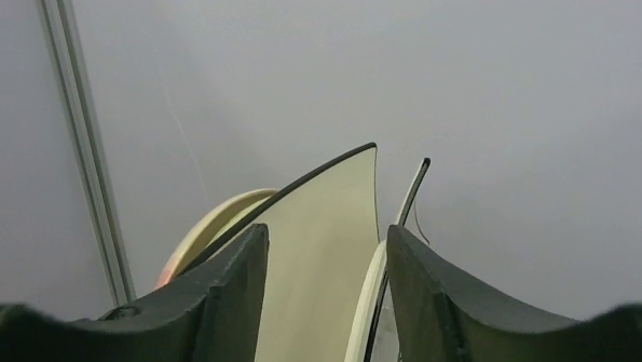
forward fingertip travel left to the thin cream square plate at (316, 294) (centimetres)	4.3
side offset from the jaws to the thin cream square plate at (316, 294) (centimetres; count left as positive)	+0.8
